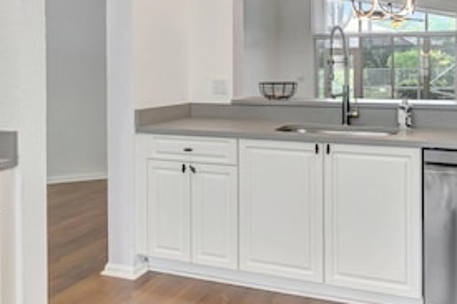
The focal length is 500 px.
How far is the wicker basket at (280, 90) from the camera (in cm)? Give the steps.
Opposite edges: (259, 90), (296, 90)
Actual span ≈ 26.2 cm
Apparent span = 296 − 259 = 37 px
Distance from the camera = focal length × actual span / apparent span = 500 × 26.2 / 37 = 354.1 cm
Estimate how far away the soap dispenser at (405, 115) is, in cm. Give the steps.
Opposite edges: (404, 99), (404, 130)
Actual span ≈ 19.0 cm
Apparent span = 130 − 99 = 31 px
Distance from the camera = focal length × actual span / apparent span = 500 × 19.0 / 31 = 306.5 cm
